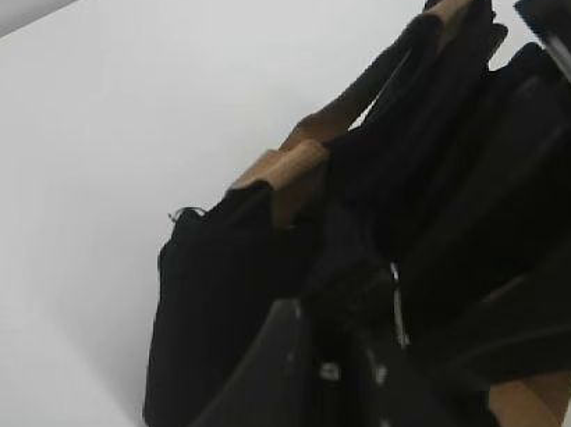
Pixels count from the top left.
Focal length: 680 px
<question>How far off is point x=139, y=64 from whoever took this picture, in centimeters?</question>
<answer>55.1 centimeters</answer>
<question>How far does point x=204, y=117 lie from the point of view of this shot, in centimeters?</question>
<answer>51.7 centimeters</answer>
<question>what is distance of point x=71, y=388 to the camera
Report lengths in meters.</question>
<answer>0.388 meters</answer>
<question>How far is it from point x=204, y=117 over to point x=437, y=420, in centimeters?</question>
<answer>45.3 centimeters</answer>
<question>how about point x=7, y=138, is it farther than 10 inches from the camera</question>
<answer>yes</answer>
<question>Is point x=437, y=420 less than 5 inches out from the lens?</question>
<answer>yes</answer>
